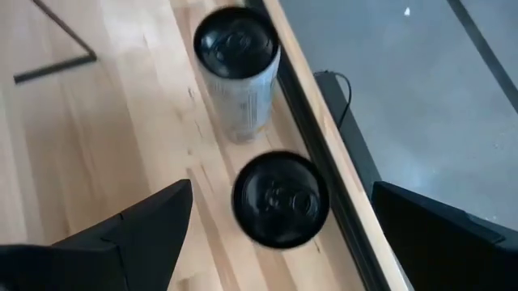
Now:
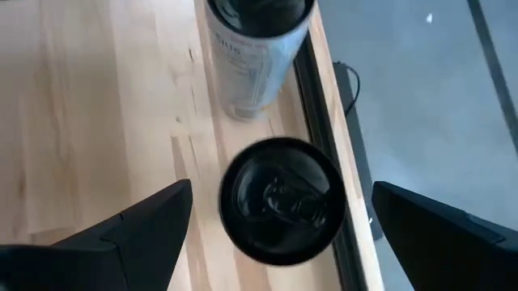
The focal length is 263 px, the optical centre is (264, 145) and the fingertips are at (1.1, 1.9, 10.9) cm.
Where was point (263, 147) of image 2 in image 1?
[259, 161]
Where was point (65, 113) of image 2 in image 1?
[93, 161]
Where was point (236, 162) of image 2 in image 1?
[241, 175]
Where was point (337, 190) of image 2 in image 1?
[322, 183]
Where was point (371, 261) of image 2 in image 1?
[381, 246]
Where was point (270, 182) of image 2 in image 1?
[269, 187]
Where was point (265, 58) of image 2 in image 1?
[250, 92]
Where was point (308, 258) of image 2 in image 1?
[308, 239]
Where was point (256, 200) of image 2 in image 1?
[261, 202]
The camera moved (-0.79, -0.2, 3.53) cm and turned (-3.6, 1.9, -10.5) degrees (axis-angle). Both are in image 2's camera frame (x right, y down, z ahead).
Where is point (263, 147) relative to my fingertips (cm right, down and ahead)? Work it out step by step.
Same point in image 1: (259, 161)
Lens distortion: small
Corrected for the turn = (259, 161) rotated by (3.6, -1.9, 10.5) degrees = (249, 143)
Parallax in x = 249 − 263 = -14 px
Pixels from centre = 249 − 264 = -15 px
Depth = (focal length × move right − pixels from centre × move ahead) / parallax = (263 × (-0.79) − (-15) × 3.53) / (-14) = (-207.77 − (-52.95)) / (-14) = -154.82 / (-14) = 11.1 cm
Right of the camera = (x − centre x) × depth / focal length = (263 − 264) × 11.1 / 263 = 0.0 cm
Down from the camera = (y − centre y) × depth / focal length = (147 − 145) × 11.1 / 263 = 0.1 cm
From the fingertips = (right, down, depth) − fingertips = (0.0, 0.1, 11.1) − (1.1, 1.9, 10.9) = (-1.1, -1.8, 0.2) cm
Between the fingers? maybe
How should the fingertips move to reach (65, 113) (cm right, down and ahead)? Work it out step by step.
Same point in image 1: (93, 161)
Lens distortion: small, but the parallax is too slight for a reliable depth
Depth by eye ≈ 25.1 cm
Right of the camera ≈ -19.3 cm
Down from the camera ≈ -3.1 cm
From the fingertips = (right, down, depth) − fingertips = (-19.3, -3.1, 25.1) − (1.1, 1.9, 10.9) = (-20.4, -5.0, 14.2) cm
Between the fingers? no
